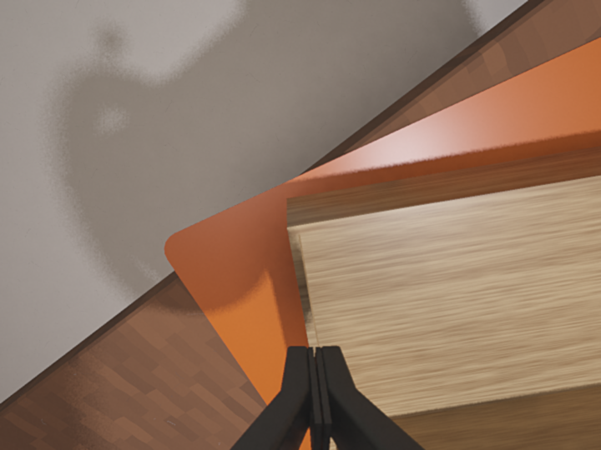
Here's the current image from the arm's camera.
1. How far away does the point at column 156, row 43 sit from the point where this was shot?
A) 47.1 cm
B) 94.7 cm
B)
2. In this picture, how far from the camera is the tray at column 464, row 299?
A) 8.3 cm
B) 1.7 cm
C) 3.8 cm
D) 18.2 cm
D)
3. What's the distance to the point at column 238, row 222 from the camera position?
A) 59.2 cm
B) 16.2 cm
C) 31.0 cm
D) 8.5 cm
B)
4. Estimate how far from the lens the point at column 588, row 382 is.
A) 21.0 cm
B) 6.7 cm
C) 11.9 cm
A)
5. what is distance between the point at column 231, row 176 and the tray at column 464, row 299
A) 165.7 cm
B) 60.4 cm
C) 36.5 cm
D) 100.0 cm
D)
